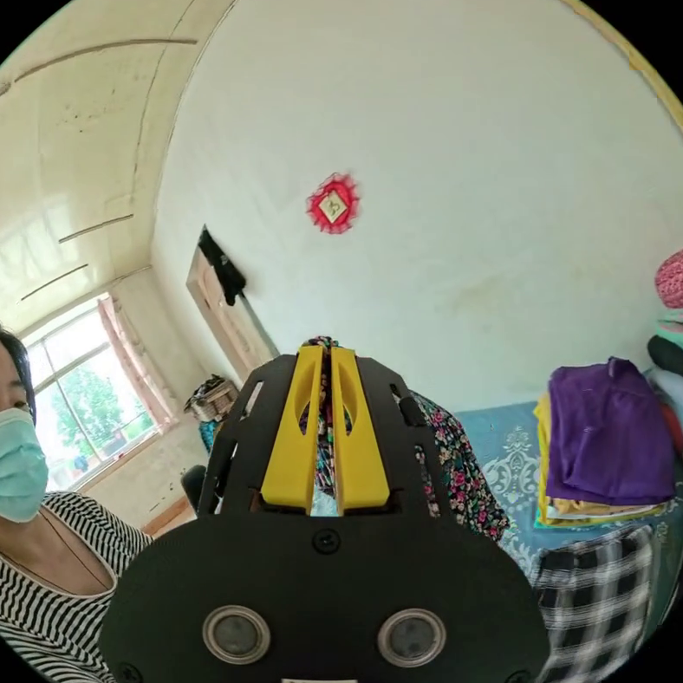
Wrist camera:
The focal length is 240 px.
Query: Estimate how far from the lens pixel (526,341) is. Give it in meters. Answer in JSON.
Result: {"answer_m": 0.77}
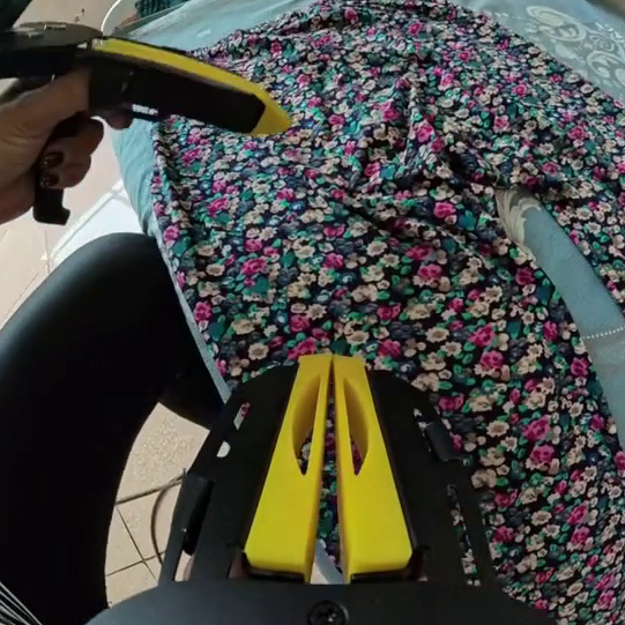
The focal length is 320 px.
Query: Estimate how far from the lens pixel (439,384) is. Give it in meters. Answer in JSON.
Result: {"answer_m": 0.23}
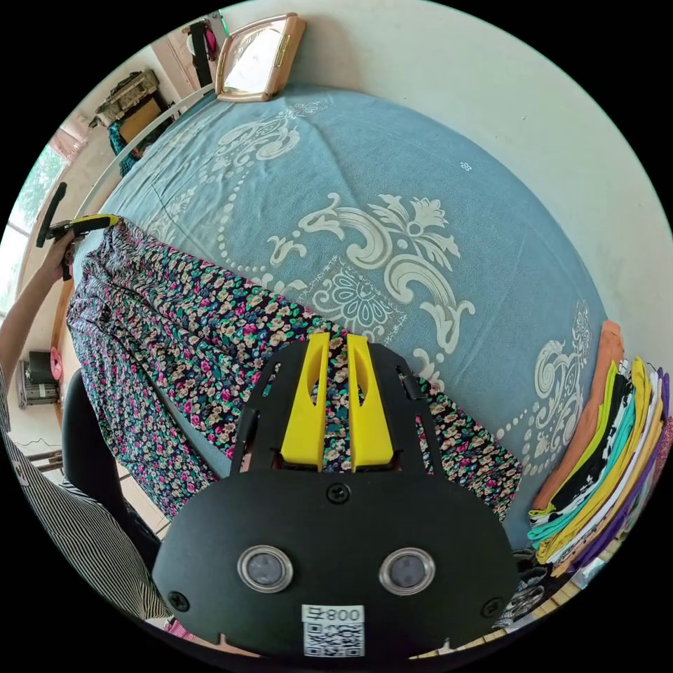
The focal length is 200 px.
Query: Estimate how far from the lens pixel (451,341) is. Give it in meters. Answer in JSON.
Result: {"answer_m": 0.21}
